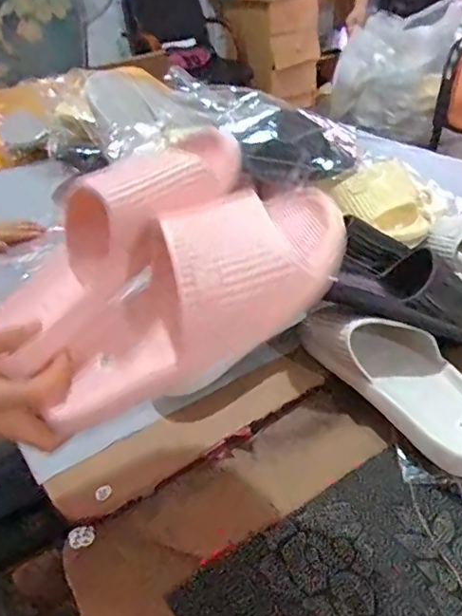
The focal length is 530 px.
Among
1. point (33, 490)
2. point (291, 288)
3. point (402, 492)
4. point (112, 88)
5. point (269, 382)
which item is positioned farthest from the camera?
point (112, 88)

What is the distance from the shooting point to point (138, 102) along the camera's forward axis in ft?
3.94

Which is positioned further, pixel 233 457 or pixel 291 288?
pixel 233 457

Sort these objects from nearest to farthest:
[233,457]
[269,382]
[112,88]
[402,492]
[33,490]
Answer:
[402,492] < [233,457] < [269,382] < [33,490] < [112,88]

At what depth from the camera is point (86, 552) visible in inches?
18.17

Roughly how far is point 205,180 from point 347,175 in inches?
17.42

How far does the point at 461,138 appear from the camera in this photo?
177.5 centimetres

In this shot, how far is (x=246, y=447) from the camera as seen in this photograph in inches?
20.90

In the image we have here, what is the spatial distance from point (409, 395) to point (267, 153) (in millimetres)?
457

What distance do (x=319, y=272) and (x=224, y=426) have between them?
9.39 inches

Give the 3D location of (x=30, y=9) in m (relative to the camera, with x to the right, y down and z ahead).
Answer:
(-0.530, -0.792, 1.409)

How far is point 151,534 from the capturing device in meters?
0.48

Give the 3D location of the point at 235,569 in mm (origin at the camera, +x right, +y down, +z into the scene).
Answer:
(4, 211, 430)

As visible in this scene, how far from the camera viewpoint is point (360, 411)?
549 millimetres

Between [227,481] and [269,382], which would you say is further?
[269,382]

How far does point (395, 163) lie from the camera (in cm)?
80.2

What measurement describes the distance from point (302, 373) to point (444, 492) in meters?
0.19

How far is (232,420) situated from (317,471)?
9.8 centimetres

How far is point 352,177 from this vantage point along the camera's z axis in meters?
0.79

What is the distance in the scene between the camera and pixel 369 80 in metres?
1.89

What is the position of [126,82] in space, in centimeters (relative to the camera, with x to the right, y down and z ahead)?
(-22.9, -49.6, 116.7)

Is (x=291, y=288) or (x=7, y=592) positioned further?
(x=7, y=592)

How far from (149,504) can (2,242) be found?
0.62 m
